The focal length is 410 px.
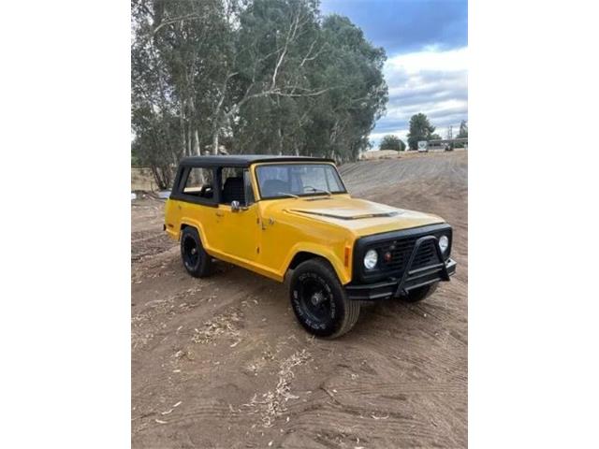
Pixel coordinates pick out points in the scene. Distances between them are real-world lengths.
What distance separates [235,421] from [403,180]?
35.6 ft

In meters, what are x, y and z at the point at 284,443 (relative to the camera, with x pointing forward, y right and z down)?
(1.98, -0.07, 1.05)

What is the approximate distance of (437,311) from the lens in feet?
11.2

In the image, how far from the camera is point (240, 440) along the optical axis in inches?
78.7

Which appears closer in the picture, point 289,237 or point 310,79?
point 289,237

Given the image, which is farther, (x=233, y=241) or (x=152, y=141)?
(x=152, y=141)

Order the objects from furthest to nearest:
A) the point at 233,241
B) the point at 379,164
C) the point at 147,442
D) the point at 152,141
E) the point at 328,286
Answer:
the point at 379,164
the point at 152,141
the point at 233,241
the point at 328,286
the point at 147,442

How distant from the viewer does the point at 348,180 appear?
1394 centimetres

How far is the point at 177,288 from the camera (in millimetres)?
3869

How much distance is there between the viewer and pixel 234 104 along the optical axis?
12352mm

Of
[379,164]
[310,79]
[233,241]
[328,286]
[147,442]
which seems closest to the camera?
[147,442]

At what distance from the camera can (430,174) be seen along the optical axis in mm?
9102

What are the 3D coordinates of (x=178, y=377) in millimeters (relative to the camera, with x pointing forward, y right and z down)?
(2455, -720, 909)

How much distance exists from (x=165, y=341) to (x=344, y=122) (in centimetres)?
1493

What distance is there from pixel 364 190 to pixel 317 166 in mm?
8485

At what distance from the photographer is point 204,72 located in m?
8.35

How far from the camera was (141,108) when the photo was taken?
3.85 meters

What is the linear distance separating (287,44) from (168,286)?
41.8 ft

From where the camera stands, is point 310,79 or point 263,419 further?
point 310,79

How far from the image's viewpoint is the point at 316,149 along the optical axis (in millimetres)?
15539

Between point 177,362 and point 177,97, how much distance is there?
428 centimetres

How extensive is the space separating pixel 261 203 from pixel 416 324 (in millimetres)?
1520

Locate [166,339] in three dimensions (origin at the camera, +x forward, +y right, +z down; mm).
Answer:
(2877, -928, 798)
